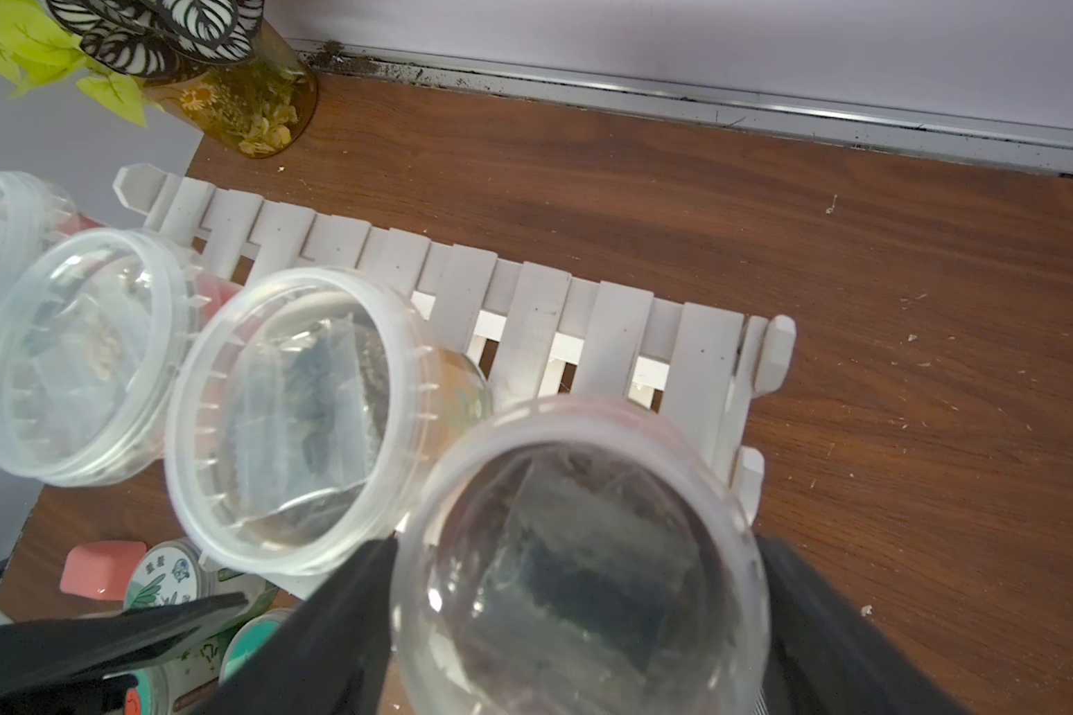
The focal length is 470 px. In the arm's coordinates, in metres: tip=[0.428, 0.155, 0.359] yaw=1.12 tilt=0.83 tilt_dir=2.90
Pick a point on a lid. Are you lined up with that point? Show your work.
Lid: at (96, 323)
Spot straight below the gripper: (648, 501)
Error right in the image ≈ -0.137 m
Error up in the image ≈ 0.055 m
Image right, in the arm's axes = (cos(yaw), sin(yaw)) = (cos(1.12), sin(1.12)) = (0.436, 0.900)
Image up, in the arm's axes = (-sin(yaw), cos(yaw)) = (-0.900, 0.436)
Move = error right · image right + error up · image up = -0.137 · (0.436, 0.900) + 0.055 · (-0.900, 0.436) = (-0.109, -0.099) m
Target = tip + move = (0.428, 0.155) + (-0.109, -0.099) = (0.319, 0.056) m
Length of the move = √((-0.109)² + (-0.099)²) = 0.147 m
Lined up (within 0.02 m)? 0.147 ≥ 0.02, so no
